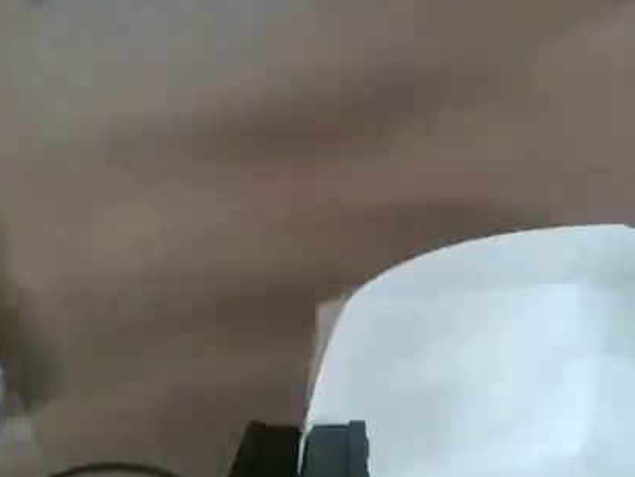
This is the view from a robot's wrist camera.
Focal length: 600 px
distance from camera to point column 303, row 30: 0.263 m
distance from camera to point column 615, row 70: 0.281 m
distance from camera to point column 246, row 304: 0.295 m
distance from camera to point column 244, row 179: 0.278 m
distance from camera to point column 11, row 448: 0.303 m
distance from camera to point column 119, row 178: 0.272 m
